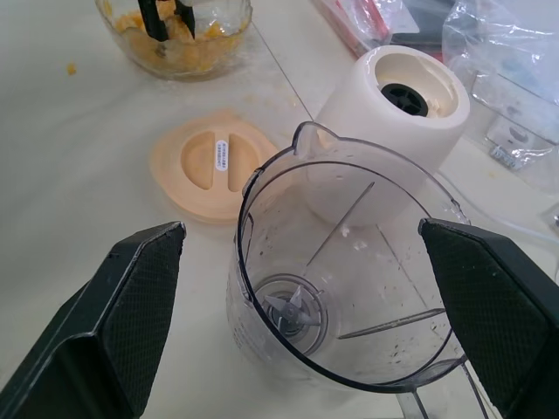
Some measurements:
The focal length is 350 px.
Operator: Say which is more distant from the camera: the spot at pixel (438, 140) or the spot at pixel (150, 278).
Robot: The spot at pixel (438, 140).
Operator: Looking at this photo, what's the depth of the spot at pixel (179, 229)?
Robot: About 98 mm.
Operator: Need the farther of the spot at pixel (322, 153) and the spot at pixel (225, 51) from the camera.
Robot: The spot at pixel (225, 51).
